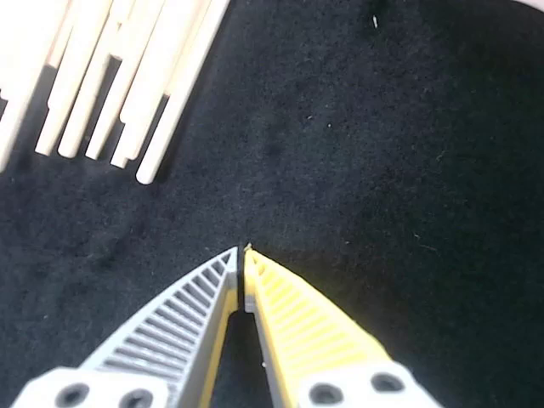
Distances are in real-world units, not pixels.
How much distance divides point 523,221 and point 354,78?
80mm

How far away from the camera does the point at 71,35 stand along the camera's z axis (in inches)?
6.44

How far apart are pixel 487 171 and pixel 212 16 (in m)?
0.120

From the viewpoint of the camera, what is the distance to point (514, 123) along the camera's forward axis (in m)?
0.142

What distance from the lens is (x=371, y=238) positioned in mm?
144

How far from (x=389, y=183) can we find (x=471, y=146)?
3.2 centimetres

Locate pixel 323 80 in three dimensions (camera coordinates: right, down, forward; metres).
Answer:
(0.024, -0.046, 0.150)

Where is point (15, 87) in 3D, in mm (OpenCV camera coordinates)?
(-105, -48, 164)

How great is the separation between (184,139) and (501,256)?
0.128 metres

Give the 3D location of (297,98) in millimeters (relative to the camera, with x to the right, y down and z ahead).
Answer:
(13, -39, 151)

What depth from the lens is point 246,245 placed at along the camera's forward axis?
151 mm

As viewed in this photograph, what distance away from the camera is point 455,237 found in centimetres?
14.2

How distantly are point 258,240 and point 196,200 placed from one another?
0.100 ft

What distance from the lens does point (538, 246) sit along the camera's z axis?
13.9cm

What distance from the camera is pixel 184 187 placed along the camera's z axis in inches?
6.19

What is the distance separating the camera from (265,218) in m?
0.151

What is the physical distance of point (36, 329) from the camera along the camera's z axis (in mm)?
157

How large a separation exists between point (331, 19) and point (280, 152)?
55 mm
